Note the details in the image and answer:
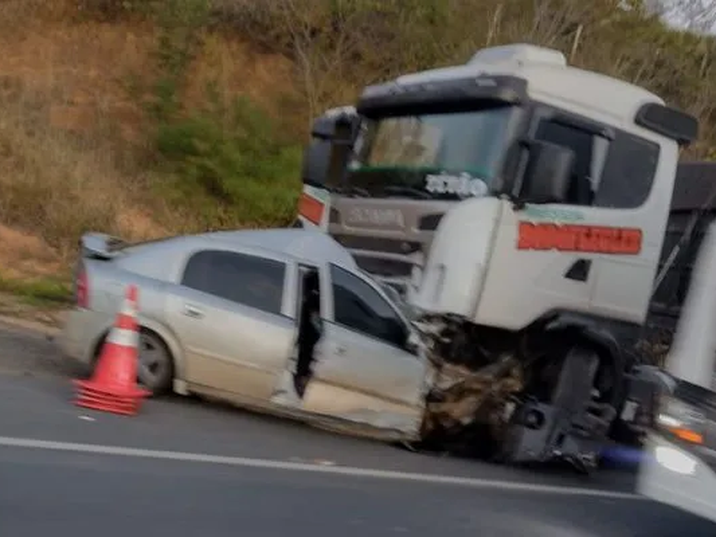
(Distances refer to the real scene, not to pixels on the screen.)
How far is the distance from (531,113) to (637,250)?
1.56 meters

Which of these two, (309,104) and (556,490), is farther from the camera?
(309,104)

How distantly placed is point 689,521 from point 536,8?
16328 millimetres

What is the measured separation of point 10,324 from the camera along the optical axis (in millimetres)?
12936

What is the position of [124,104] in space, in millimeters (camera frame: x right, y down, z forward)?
(-4512, -3178, 23427)

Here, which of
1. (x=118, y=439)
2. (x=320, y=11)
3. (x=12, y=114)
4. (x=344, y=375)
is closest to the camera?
(x=118, y=439)

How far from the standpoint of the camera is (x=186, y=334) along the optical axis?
9.24 m

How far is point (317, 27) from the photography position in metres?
24.3

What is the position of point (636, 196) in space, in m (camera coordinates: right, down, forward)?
(2.30, -0.59, 9.92)

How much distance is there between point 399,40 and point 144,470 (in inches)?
692

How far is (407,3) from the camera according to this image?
77.3 ft

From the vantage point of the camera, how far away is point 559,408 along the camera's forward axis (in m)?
9.65

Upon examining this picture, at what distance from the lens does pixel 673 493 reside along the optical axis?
20.8 feet

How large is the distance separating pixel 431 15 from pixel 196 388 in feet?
50.6

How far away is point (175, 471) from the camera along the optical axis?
7239 mm

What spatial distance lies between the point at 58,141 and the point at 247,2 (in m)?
6.37

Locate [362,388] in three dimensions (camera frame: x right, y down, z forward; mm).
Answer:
(32, 938, 9416)

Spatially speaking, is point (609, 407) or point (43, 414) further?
point (609, 407)

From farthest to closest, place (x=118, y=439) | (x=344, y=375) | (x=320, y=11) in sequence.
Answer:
(x=320, y=11) > (x=344, y=375) > (x=118, y=439)

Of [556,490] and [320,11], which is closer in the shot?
[556,490]

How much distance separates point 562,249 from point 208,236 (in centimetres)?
283

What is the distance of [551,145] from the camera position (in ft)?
29.4

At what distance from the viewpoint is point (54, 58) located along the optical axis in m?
24.5
